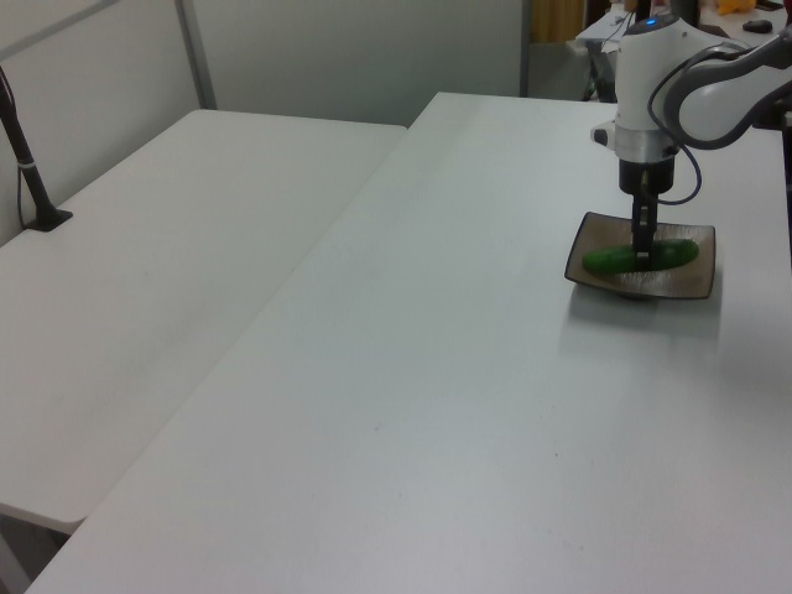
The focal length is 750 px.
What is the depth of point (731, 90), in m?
0.860
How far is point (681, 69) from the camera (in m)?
0.968
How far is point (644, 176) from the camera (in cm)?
104.9
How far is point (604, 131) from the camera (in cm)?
108.1
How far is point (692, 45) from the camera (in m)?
0.949
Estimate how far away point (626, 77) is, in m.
0.985
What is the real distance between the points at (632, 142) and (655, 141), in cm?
2.9
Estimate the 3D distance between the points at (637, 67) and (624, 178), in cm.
16.6
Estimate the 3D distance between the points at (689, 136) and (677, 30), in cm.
14.8
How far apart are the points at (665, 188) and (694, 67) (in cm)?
19.7
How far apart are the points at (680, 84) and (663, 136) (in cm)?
12.2
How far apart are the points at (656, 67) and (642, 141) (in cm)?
10.0
